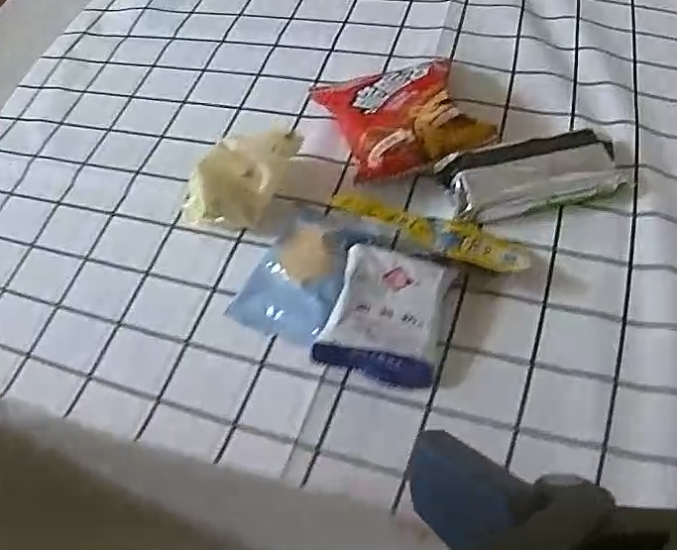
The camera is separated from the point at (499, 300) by forty-one centimetres.
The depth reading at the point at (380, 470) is thirty-six centimetres.
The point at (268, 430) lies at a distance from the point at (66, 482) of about eleven centimetres.
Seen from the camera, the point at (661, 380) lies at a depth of thirty-seven centimetres.
